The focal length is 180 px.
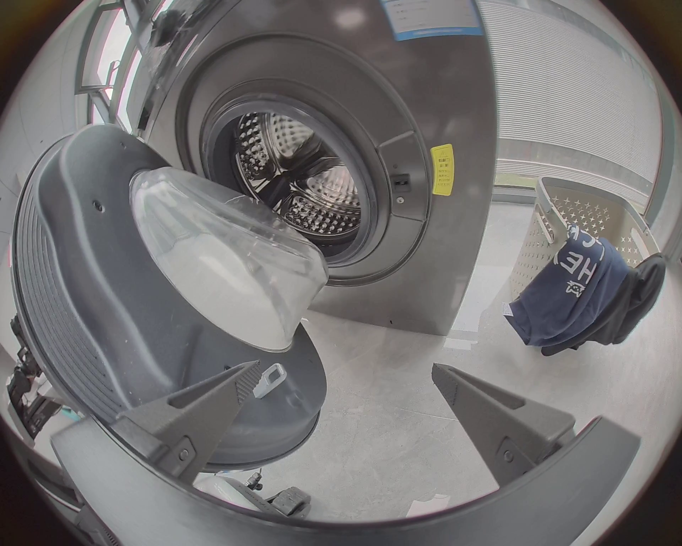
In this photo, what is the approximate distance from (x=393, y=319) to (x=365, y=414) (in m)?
0.279

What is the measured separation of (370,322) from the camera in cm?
57.3

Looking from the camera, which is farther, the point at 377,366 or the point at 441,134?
the point at 377,366

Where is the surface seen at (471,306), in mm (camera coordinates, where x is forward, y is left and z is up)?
(510, -411, -105)

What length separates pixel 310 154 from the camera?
49.0 centimetres

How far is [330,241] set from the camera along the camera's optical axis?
408 millimetres

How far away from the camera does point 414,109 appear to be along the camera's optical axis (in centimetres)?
12.0

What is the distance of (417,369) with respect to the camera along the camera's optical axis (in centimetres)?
46.6

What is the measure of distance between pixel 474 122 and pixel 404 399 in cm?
56.9

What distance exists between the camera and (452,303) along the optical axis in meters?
0.335

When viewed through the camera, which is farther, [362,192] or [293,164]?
[293,164]

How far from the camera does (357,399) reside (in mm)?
467

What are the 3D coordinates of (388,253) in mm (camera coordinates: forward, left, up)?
(293, -76, 32)

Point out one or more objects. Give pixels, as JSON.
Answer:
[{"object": "little latch hook", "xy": [269, 378]}]

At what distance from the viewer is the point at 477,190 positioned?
0.156 m

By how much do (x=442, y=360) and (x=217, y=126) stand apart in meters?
0.696

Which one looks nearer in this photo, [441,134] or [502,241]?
[441,134]

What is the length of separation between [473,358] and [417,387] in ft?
0.578
